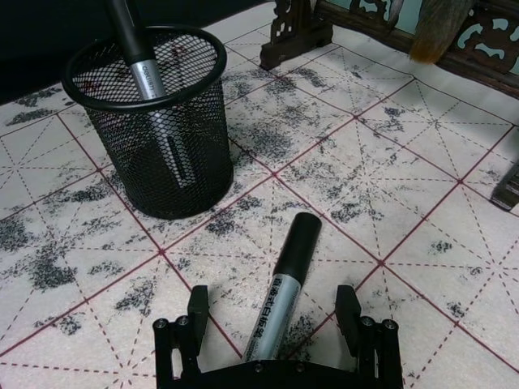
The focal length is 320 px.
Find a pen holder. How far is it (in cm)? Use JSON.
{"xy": [150, 122], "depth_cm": 16.0}
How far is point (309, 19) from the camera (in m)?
0.340
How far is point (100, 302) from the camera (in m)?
0.188
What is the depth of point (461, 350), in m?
0.168
